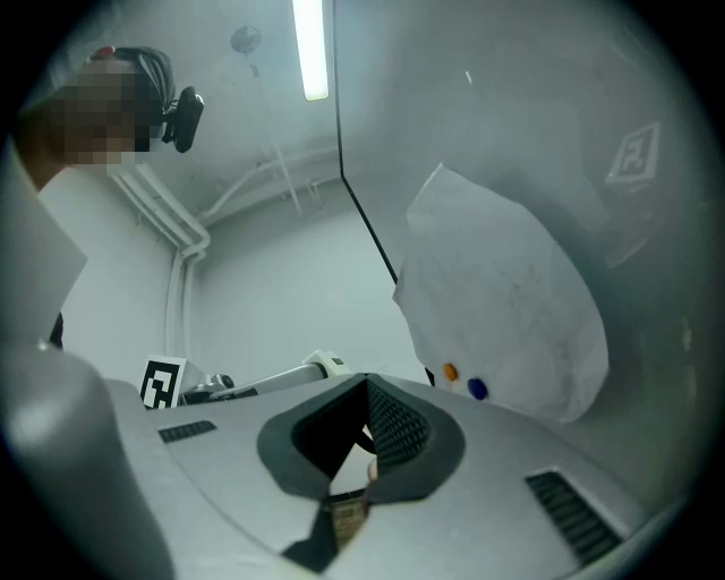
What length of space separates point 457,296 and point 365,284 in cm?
148.7

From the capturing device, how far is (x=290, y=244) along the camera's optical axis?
5.938 feet

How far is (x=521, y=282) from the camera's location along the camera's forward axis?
76mm

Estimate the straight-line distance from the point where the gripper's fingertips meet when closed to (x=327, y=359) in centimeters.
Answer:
4.5

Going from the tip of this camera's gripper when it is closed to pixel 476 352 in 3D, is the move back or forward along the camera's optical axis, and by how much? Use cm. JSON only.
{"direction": "forward", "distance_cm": 4.8}

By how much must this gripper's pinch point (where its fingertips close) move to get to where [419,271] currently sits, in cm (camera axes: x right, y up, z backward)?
(7.5, 7.6, -9.6)

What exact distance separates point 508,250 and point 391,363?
4.726 feet

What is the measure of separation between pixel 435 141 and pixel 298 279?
1685 mm

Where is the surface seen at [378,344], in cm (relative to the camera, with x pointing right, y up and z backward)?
(12.7, -46.6, -142.0)

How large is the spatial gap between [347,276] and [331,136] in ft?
5.688

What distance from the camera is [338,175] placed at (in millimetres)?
1855

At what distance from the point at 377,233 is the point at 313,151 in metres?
2.051

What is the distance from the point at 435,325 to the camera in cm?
22.6

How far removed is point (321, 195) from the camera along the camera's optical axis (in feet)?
6.995

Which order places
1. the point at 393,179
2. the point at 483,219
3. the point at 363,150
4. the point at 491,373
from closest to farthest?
the point at 483,219 < the point at 491,373 < the point at 393,179 < the point at 363,150

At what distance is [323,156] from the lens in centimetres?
176.6

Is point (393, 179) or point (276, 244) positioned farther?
point (276, 244)

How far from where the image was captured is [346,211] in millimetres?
2015

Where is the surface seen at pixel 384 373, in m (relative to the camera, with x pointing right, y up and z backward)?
(0.169, -0.683, -1.326)

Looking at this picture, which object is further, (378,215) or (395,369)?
(395,369)

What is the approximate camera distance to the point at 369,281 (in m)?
1.651

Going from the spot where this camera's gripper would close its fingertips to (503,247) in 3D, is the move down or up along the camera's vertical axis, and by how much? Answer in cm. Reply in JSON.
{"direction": "up", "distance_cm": 7.7}

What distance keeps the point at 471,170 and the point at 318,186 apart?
8.714ft

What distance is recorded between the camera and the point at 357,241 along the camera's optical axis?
72.12 inches

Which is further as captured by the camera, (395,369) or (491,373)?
(395,369)

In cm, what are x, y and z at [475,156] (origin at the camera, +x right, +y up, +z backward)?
(8.0, 9.7, -9.2)

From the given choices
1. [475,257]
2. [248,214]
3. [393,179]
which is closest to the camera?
[475,257]
